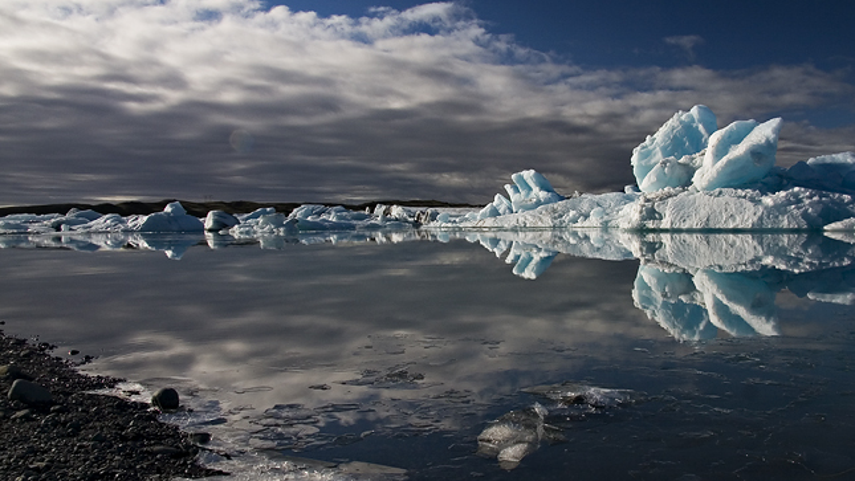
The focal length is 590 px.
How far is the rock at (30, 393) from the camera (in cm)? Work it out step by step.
Edge pixels: (10, 387), (54, 401)
Physical size ≈ 35.4 cm
Size in the image = √((54 - 10)² + (401 - 387)²) = 46 px
Distance = focal length × physical size / size in the image = 590 × 35.4 / 46 = 454.0 cm
